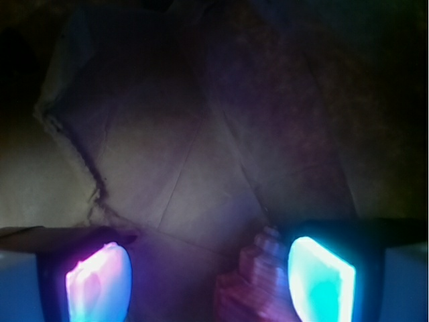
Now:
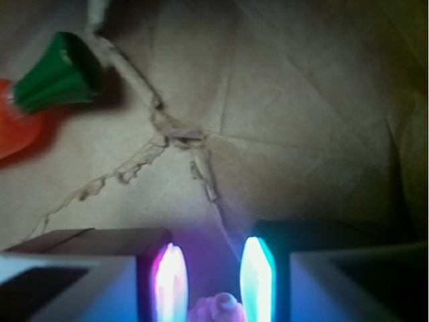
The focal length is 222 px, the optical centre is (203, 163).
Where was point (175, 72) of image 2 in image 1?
[126, 157]
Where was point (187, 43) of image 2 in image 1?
[145, 130]
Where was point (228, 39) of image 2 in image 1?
[188, 134]
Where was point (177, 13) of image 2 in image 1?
[142, 95]
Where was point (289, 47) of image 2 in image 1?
[243, 157]
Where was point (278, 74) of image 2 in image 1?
[227, 181]
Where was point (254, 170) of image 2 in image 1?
[185, 272]
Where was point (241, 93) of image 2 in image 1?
[189, 192]
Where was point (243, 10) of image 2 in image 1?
[208, 108]
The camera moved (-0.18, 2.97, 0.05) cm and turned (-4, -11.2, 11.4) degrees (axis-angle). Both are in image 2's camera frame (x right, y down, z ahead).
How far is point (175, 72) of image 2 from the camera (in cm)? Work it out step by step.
Same point in image 1: (126, 157)
Lens distortion: small
Without the rotation = (126, 157) rotated by (4, 11.2, -11.4) degrees = (171, 153)
Parallax in y = 153 - 72 = 81 px
Pixels from centre = 153 - 163 = -10 px
Depth = (focal length * move down - pixels from centre * move ahead) / parallax = (222 * 2.97 - (-10) * 0.05) / 81 = (659.34 - (-0.5)) / 81 = 659.84 / 81 = 8.1 cm
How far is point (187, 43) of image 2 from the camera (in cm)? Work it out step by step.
Same point in image 1: (145, 130)
Lens distortion: small
Without the rotation = (145, 130) rotated by (4, 11.2, -11.4) degrees = (182, 123)
Parallax in y = 123 - 43 = 80 px
Pixels from centre = 123 - 163 = -40 px
Depth = (focal length * move down - pixels from centre * move ahead) / parallax = (222 * 2.97 - (-40) * 0.05) / 80 = (659.34 - (-2)) / 80 = 661.34 / 80 = 8.3 cm
